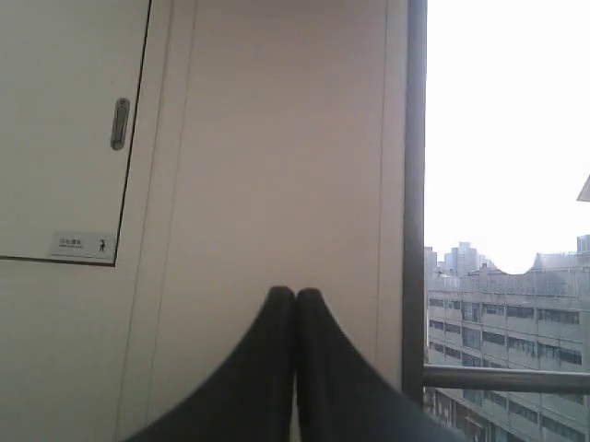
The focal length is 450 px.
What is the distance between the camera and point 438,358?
121.8cm

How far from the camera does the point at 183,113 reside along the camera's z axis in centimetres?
112.4

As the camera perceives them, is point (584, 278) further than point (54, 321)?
Yes

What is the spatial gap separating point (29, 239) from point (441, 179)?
1.05m

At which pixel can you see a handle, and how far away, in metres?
(120,123), 1.109 metres

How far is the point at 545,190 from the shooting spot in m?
1.28

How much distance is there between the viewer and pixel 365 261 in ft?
3.69

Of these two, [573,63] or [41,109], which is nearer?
[41,109]

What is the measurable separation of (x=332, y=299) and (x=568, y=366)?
0.69 m

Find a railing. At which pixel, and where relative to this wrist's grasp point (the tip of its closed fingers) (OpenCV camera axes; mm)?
(507,378), offset (552, 421, 1066)

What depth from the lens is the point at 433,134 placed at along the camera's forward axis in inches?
49.70

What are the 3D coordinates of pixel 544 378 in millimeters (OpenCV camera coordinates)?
(649, 454, 1188)

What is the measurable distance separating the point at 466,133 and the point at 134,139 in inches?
34.83

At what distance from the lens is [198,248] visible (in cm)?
108.4

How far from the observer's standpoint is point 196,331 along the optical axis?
3.478 ft

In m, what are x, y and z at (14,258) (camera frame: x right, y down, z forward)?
(-0.641, 0.127, 1.053)

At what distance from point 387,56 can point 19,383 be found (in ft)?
3.85

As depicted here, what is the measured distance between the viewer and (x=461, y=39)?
50.78 inches

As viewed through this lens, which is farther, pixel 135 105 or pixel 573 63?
pixel 573 63
